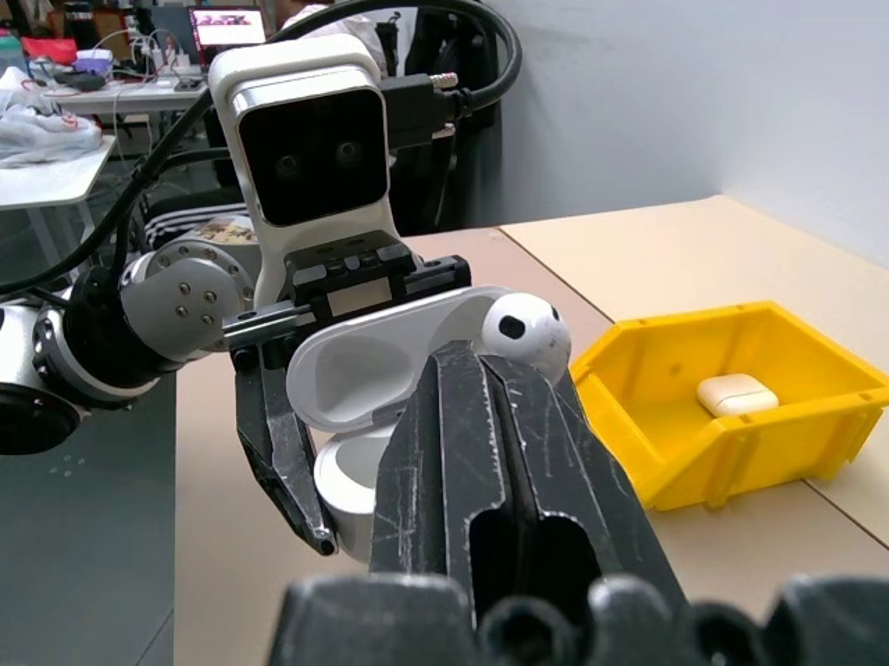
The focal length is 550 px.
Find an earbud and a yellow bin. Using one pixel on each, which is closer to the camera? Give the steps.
Earbud: at (522, 329), depth: about 11.1 cm
Yellow bin: at (684, 457), depth: about 30.0 cm
Comparison: 11.1 < 30.0
Closer: earbud
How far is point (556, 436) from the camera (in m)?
0.067
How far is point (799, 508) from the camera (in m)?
0.334
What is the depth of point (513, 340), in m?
0.111
